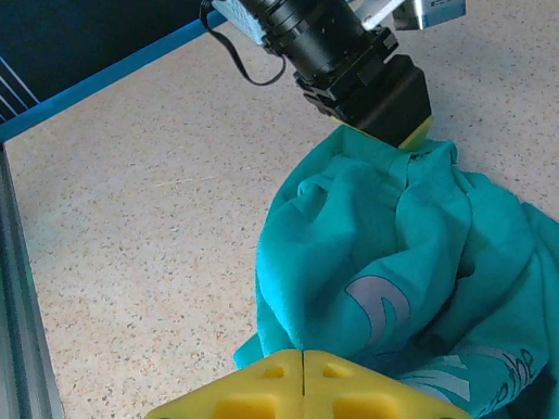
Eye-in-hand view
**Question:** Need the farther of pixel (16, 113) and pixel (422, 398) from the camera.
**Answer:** Pixel (16, 113).

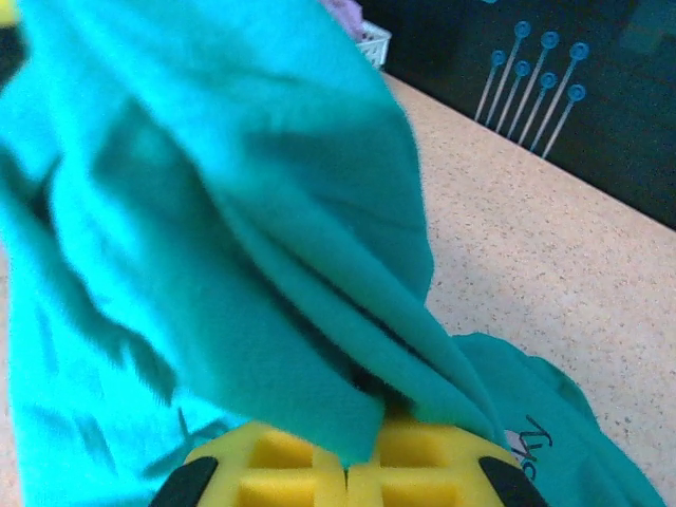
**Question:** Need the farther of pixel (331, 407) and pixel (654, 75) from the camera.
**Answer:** Pixel (654, 75).

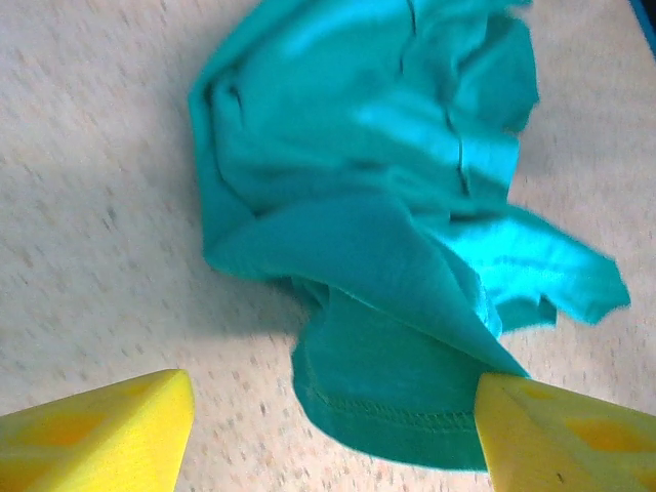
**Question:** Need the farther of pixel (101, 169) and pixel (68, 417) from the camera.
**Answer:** Pixel (101, 169).

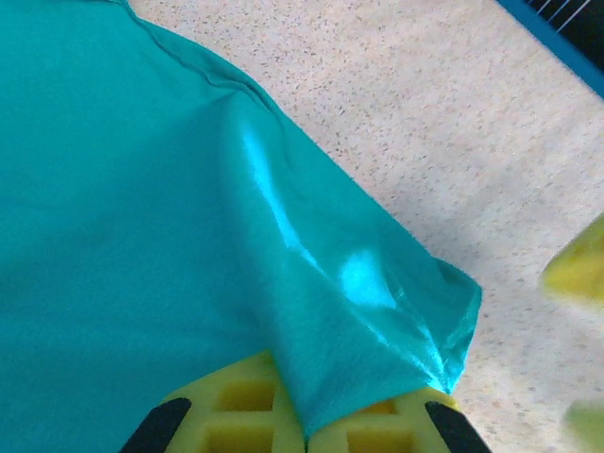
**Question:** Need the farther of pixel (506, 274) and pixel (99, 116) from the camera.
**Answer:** Pixel (506, 274).

